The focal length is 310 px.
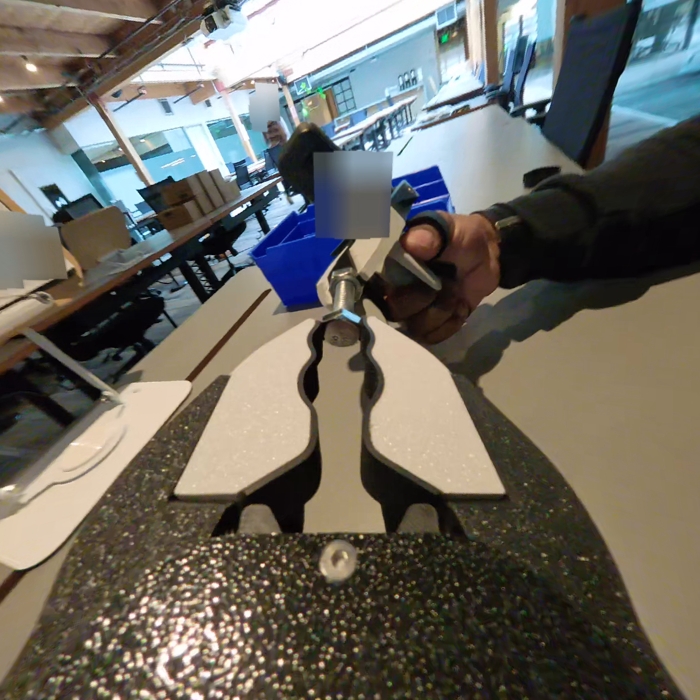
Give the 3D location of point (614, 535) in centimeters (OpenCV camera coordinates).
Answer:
(13.7, 9.6, 16.6)

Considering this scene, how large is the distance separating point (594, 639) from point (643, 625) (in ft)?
0.510

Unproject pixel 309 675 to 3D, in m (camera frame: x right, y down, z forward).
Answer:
(-0.005, 0.041, 0.039)

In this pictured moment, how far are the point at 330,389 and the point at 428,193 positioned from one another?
1.351 feet

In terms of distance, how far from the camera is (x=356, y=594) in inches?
1.83

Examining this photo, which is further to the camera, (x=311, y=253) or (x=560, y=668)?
(x=311, y=253)

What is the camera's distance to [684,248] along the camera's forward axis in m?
0.297

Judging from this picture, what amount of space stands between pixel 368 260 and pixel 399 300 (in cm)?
9.1

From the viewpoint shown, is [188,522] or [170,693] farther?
[188,522]

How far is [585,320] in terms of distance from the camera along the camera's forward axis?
29.1 cm

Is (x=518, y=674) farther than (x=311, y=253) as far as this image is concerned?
No

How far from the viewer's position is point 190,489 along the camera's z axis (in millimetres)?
63

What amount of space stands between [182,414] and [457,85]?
6342mm

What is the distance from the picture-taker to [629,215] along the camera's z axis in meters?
0.279

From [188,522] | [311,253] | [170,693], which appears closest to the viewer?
[170,693]

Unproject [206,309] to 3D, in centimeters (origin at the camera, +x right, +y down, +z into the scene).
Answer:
(-29.5, -8.4, 62.8)

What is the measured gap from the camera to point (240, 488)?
6.4 cm

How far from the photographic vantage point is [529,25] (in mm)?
4317

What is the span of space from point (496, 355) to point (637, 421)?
0.106 m

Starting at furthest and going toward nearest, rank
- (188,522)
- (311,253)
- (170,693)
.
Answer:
(311,253) > (188,522) > (170,693)

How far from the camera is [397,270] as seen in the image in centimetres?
23.4

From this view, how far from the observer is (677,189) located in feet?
0.907

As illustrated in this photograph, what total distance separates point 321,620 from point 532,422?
22.9 centimetres
